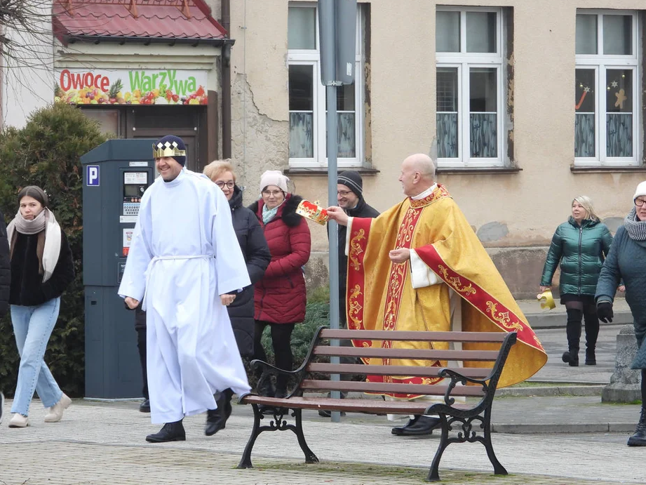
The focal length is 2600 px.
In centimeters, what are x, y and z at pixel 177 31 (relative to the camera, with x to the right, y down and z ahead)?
(-211, -306, 3769)

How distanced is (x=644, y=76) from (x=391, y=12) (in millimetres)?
5840

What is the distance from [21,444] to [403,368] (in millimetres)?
3168

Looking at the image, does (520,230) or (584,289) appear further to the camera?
(520,230)

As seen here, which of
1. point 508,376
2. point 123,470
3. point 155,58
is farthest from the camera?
point 155,58

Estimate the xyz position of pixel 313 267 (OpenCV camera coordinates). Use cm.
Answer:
(-14, 37, 3910)

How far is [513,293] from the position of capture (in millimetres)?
40503

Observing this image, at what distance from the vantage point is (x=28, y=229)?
18673mm

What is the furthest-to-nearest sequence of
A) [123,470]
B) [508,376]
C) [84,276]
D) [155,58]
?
[155,58]
[84,276]
[508,376]
[123,470]

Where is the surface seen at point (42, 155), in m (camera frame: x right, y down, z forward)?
(-2.41, -0.75, 22.30)

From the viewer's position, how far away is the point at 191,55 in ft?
125

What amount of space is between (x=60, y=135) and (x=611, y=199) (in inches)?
885

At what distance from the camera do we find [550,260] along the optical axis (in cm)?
2724

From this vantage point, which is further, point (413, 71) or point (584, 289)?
point (413, 71)

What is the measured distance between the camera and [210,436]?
16.9 m

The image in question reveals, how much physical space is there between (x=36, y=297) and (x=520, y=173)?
971 inches

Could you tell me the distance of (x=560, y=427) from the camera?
18.0m

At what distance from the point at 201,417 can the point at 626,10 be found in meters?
25.7

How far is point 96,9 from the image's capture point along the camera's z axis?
37783 mm

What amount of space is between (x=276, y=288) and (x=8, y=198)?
374cm

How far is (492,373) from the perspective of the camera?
43.4 ft

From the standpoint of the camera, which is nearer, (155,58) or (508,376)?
(508,376)

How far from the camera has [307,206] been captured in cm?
1729
